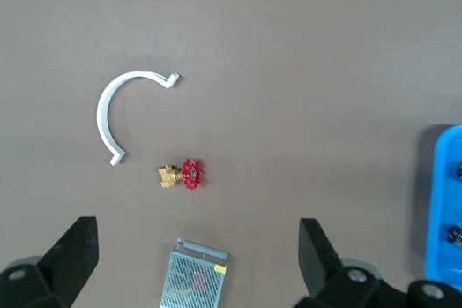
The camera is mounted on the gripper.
Would the hand remain short of the red-handled valve at (192, 172) following a 0.3 metres forward move along its axis? Write 1 for yes and 0 for no.
1
Relative to the gripper, how far over to the left or right is the white curved clip? Use m.
0.080 left
In gripper-forward terms, how far away is the white curved clip from the tips? Use m. Digits only.
0.427
Side of the red-handled valve at (192, 172) with respect to the end effector: left or right?
left
